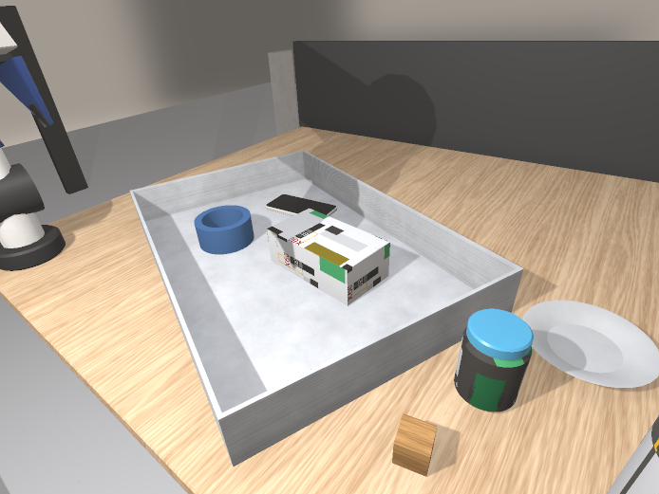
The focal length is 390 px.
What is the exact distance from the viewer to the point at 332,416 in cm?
41.3

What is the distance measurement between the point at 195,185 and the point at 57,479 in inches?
34.45

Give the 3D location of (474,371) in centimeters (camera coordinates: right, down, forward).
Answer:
(14.4, 12.4, 39.0)

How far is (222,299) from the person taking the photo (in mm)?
581

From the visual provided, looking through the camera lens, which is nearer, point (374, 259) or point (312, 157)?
point (374, 259)

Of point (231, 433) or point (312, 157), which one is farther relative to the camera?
point (312, 157)

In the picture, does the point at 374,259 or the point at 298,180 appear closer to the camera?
the point at 374,259

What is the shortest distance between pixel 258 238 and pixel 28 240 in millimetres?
411

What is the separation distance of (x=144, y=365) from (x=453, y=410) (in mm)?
371

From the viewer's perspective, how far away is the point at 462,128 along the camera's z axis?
1.067 m

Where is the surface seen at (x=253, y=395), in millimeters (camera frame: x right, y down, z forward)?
(-87, 168, 434)

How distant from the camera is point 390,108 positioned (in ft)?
3.824

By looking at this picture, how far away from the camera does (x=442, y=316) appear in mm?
446

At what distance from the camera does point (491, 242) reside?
2.272ft

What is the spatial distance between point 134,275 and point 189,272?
97mm

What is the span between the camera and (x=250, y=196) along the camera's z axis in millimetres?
894

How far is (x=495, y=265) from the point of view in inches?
20.87

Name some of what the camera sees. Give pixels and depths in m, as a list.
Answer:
- plate (593,344): 0.480 m
- box (329,254): 0.556 m
- block (414,445): 0.351 m
